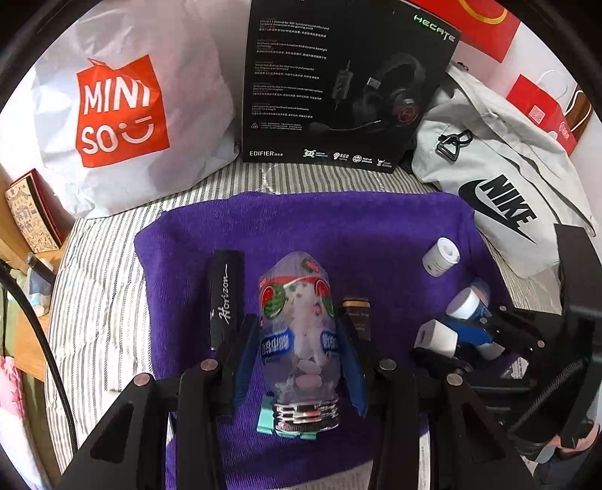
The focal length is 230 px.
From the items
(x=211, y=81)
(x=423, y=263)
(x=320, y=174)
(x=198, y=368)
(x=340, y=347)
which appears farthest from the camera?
(x=320, y=174)

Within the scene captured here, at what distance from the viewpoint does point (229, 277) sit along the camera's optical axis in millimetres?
171

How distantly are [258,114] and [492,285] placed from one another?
32.0 cm

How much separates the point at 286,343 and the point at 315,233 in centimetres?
13.5

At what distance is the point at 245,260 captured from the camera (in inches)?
7.47

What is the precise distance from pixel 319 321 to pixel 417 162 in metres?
0.303

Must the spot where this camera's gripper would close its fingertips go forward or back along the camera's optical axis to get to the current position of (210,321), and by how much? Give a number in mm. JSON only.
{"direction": "forward", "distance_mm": 20}

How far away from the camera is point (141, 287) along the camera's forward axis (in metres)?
0.169

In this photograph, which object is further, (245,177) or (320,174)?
(320,174)

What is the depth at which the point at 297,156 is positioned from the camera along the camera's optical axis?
0.853ft

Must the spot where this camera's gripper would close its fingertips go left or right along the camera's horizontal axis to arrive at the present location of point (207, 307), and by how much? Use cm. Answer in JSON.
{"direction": "left", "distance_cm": 6.6}

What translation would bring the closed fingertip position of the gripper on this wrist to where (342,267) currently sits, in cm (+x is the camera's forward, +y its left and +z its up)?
(7.0, -4.0, 3.0)

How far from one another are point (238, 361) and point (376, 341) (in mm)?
129

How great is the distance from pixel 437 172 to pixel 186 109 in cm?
30.6

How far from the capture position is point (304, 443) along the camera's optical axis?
124mm

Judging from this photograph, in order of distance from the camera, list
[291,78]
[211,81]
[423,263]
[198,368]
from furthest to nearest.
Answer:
[423,263] > [291,78] > [211,81] > [198,368]

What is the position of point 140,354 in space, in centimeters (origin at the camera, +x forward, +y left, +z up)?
(14.2, 12.6, -7.4)

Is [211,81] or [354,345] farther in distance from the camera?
[211,81]

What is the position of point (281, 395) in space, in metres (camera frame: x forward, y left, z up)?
(0.085, 0.007, -0.056)

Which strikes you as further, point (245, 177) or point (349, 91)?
point (245, 177)

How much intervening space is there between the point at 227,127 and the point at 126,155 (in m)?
0.113

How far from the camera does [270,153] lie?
250 millimetres

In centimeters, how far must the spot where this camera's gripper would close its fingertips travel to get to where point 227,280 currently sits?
6.8

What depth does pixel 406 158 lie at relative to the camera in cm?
30.8

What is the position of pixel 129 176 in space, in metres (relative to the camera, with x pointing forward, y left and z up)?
(0.152, 0.147, 0.074)

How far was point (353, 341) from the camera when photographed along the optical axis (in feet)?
0.296

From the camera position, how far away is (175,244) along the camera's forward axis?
0.160 metres
